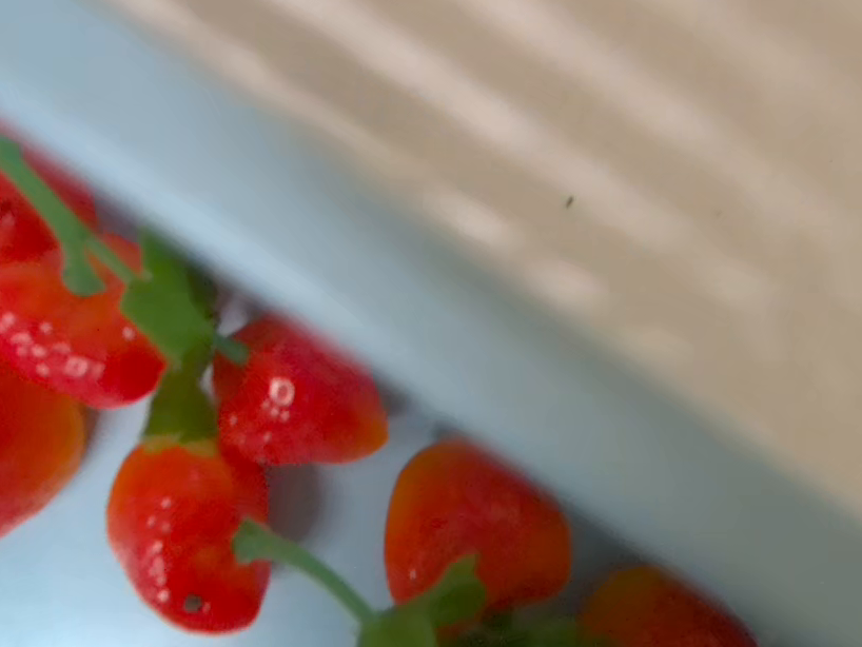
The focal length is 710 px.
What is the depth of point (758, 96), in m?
0.119
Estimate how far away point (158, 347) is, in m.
0.092
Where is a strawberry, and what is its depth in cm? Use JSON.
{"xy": [473, 518], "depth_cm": 9.5}
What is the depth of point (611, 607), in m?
0.103
